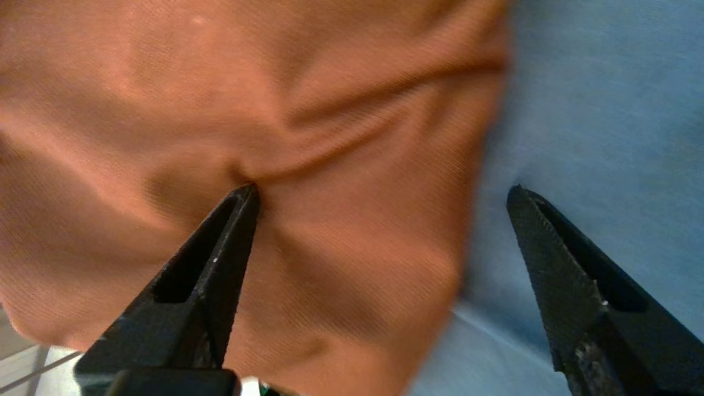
Estimate the distance from the camera to the bare sheet at column 593, row 98.
1. 9.1 cm 2. 5.1 cm
Answer: 1
Estimate how far from the lens the surface at column 291, row 175 is.
1. 5.0 cm 2. 10.5 cm
Answer: 2
How far is the orange cloth at column 274, row 110 from where the picture was taken?
1. 10.0 cm 2. 17.6 cm 3. 3.3 cm 4. 5.7 cm
Answer: 1
